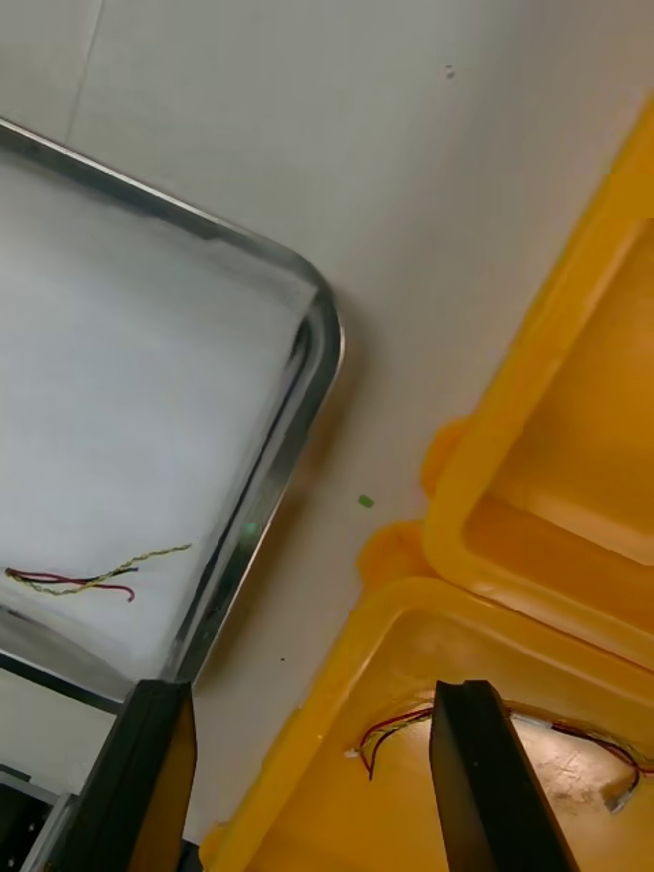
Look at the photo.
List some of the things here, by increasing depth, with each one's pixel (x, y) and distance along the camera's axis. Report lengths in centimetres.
yellow plastic bin: [542, 506]; 26.2 cm
small green fragment: [364, 500]; 27.2 cm
metal tray: [29, 649]; 28.9 cm
thin wire bundle: [49, 583]; 29.7 cm
thin wire bundle: [368, 747]; 31.4 cm
yellow plastic bin: [314, 805]; 33.4 cm

